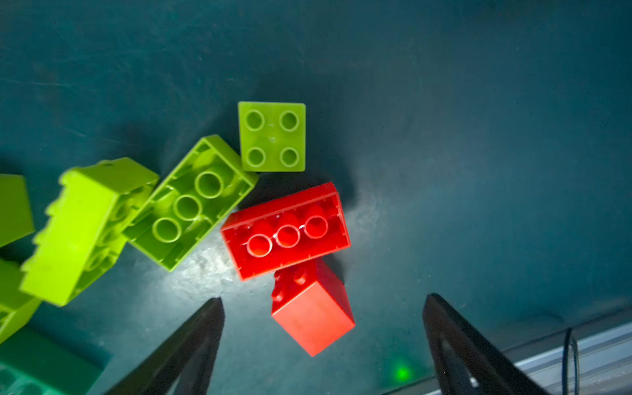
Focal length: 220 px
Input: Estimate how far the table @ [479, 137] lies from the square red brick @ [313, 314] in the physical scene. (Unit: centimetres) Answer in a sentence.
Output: My estimate is 14.6 centimeters.
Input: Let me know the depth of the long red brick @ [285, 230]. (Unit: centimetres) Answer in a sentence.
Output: It's 12.1 centimeters away.
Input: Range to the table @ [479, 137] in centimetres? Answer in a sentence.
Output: I'd say 14.4 centimeters.
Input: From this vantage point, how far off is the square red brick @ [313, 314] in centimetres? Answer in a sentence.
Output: It's 12.4 centimeters away.
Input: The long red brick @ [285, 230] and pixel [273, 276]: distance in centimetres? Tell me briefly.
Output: Roughly 4.8 centimeters in a straight line.
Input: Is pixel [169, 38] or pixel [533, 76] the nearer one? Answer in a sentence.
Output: It looks like pixel [169, 38] is nearer.
